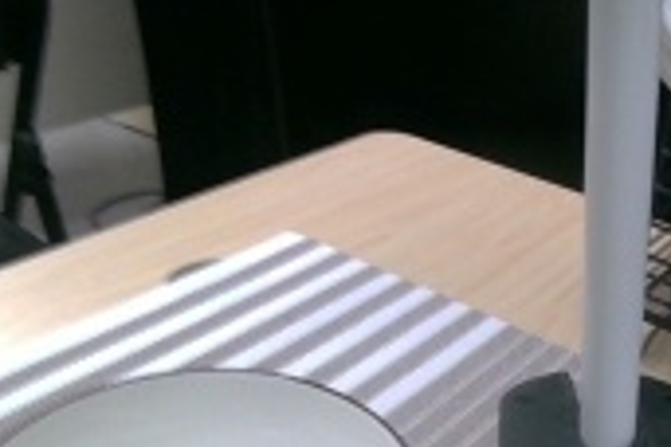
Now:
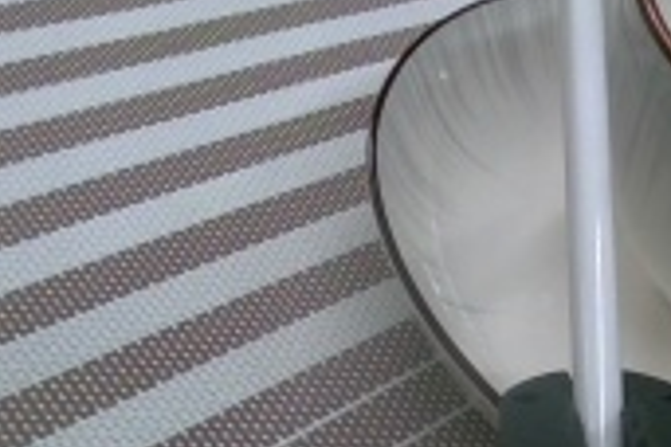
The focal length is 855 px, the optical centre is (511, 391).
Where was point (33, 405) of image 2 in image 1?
out of view
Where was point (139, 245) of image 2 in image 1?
out of view
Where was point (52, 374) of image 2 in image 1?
out of view
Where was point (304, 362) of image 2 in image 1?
out of view
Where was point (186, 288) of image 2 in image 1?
out of view
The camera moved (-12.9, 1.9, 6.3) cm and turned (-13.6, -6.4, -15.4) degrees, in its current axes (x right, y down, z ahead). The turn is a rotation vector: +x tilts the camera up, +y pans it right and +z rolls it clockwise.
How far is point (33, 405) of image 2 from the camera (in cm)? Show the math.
In image 1: out of view, so can't triangulate
Depth by eye ~ 15.0 cm
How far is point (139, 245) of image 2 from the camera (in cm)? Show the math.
In image 1: out of view, so can't triangulate
Depth by eye ~ 17.8 cm
